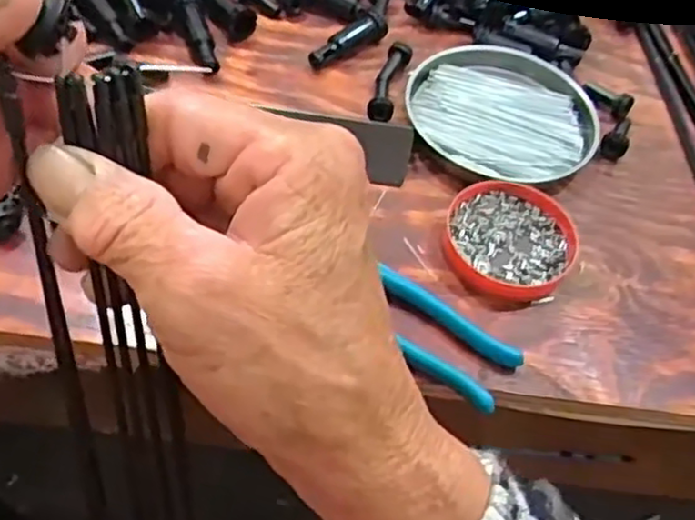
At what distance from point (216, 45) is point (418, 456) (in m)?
0.427

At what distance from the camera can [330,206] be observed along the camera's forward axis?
17.4 centimetres

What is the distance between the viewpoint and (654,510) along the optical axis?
48.45 inches

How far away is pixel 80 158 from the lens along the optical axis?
18.1 cm

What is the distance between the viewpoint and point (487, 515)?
19.3cm

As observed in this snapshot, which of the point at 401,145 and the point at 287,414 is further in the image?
the point at 401,145

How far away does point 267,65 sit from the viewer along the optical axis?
53.5 cm

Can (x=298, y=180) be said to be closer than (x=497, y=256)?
Yes

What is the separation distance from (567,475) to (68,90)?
1.245 m

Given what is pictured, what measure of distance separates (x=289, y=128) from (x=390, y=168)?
0.299 metres

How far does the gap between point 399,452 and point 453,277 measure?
260mm

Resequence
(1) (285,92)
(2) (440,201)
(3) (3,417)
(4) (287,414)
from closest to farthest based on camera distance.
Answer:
(4) (287,414)
(2) (440,201)
(1) (285,92)
(3) (3,417)

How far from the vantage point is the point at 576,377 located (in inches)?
15.91

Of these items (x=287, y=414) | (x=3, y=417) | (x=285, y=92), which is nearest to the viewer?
(x=287, y=414)

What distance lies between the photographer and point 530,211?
0.463 m

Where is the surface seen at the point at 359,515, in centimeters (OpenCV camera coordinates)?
(0.3, 6.6, 18.4)

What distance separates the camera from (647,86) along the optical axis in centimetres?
57.3

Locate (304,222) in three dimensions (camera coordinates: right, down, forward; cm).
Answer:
(-1.0, -0.9, 17.1)

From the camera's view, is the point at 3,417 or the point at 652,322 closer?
the point at 652,322

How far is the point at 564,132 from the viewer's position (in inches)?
20.25

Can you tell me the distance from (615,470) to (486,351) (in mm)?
1035

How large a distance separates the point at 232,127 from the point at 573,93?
0.418m

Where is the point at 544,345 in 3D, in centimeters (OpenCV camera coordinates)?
(11.3, 4.9, 40.9)
